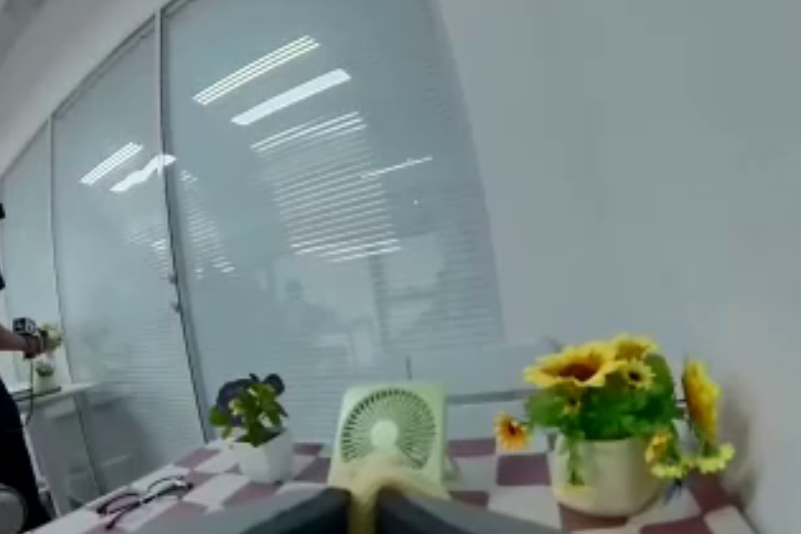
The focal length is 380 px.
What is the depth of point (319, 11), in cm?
101.1
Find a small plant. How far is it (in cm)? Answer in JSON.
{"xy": [245, 405], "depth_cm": 50.2}
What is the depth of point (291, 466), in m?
0.52
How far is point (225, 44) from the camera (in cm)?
117.8
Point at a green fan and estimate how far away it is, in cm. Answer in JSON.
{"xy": [380, 418], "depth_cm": 41.7}
